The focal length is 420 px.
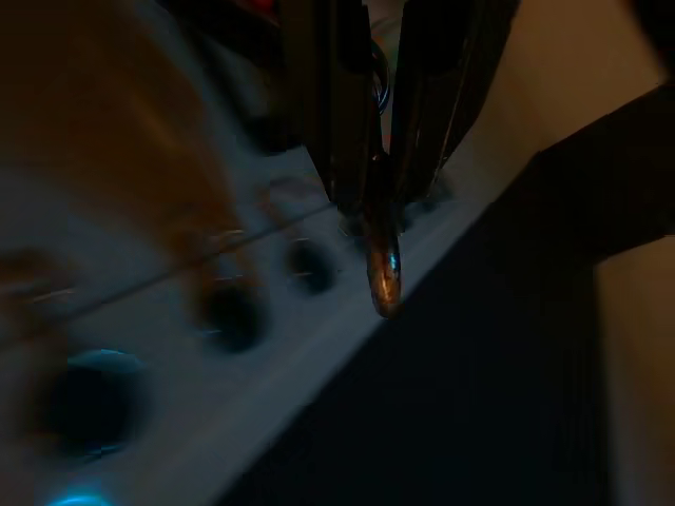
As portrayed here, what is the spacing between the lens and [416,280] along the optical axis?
0.820ft

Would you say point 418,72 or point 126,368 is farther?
point 126,368

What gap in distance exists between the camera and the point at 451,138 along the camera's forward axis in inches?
3.25

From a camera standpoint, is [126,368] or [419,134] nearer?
[419,134]

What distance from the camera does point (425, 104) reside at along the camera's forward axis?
0.075 meters

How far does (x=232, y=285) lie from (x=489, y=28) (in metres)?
0.115

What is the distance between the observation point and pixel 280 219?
182mm

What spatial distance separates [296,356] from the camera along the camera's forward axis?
16.3 cm

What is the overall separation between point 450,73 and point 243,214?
0.115 metres

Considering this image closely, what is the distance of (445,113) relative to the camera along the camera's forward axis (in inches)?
3.03

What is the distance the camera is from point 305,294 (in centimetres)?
17.7

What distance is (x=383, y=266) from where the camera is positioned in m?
0.099

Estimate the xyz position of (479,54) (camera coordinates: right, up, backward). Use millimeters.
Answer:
(24, 35, -70)

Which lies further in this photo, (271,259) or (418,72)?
(271,259)

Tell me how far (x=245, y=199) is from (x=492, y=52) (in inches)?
4.76

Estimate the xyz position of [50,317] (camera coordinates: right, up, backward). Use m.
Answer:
(-0.074, -0.015, -0.106)
